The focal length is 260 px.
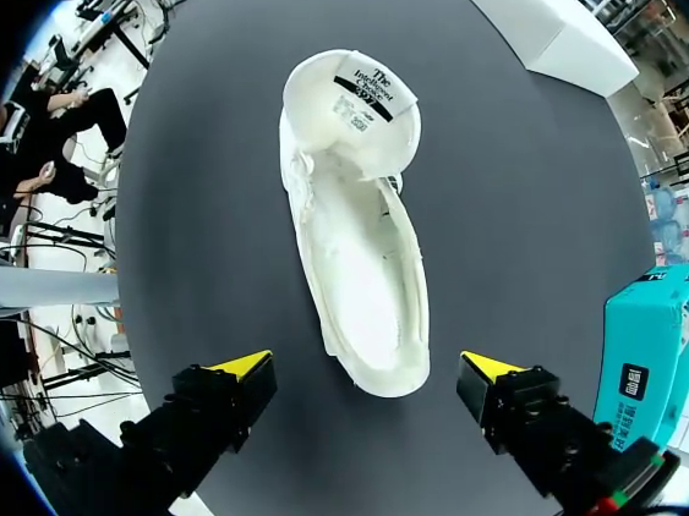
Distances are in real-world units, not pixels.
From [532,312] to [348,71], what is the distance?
0.30 meters

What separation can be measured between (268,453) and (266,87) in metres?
0.45

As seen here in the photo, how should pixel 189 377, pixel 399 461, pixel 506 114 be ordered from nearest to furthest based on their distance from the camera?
pixel 189 377 < pixel 399 461 < pixel 506 114

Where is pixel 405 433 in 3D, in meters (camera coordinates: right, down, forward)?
(0.064, 0.197, 0.233)

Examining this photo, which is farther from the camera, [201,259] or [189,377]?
[201,259]

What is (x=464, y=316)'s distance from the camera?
0.24 metres

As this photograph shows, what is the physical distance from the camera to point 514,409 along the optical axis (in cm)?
5.5

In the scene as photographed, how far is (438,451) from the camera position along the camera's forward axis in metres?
0.23

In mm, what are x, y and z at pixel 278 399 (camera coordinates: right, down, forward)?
(-74, 150, 240)

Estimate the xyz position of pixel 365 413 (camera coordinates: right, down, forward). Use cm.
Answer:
(1.9, 16.5, 23.6)

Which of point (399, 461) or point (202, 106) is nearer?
point (399, 461)

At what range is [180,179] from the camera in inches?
10.27

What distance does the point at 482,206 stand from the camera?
251 mm

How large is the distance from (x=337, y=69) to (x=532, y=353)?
0.34 m

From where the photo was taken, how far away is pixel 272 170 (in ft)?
0.85

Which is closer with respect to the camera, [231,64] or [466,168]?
[466,168]

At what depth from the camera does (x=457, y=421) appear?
232mm

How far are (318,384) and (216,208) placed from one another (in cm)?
21.7

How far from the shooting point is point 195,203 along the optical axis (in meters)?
0.26

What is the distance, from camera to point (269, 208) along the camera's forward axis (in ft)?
0.84

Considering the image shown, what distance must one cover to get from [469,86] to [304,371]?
0.41 m

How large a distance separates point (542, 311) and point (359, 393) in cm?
23.8

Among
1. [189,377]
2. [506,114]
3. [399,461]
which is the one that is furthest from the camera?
[506,114]
